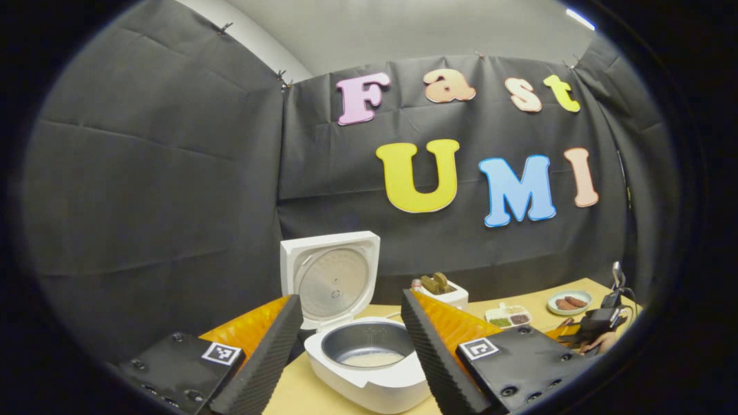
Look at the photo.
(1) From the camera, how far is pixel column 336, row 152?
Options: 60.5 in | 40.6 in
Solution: 40.6 in
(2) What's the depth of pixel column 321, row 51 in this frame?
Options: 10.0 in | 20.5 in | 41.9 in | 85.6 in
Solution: 85.6 in
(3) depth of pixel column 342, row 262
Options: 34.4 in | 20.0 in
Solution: 20.0 in
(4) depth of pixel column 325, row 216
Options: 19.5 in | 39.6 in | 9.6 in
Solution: 39.6 in
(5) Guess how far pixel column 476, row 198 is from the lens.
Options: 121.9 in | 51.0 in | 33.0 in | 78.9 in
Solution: 33.0 in
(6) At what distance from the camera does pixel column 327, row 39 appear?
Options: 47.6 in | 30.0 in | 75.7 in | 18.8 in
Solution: 75.7 in
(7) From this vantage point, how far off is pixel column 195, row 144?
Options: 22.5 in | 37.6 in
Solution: 22.5 in
